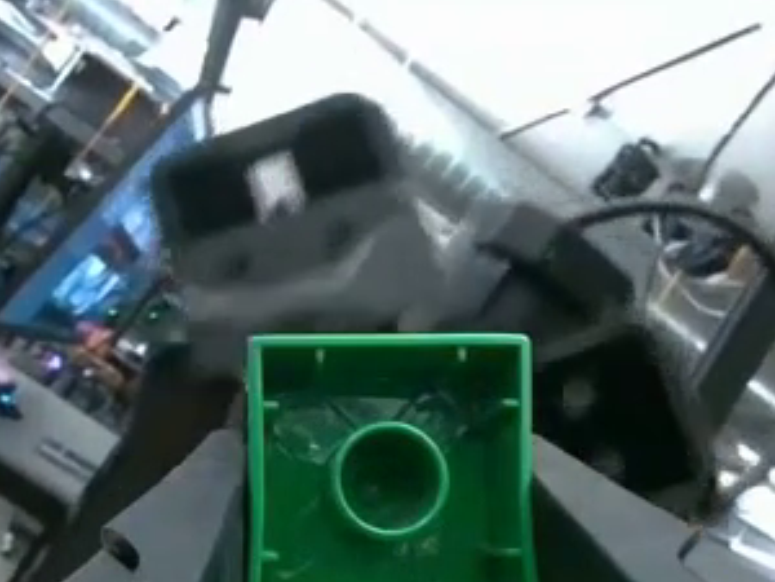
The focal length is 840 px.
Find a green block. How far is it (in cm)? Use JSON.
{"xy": [391, 412], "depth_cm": 9.8}
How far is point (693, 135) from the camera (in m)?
3.662
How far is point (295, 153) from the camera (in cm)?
19.8
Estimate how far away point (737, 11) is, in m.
2.981
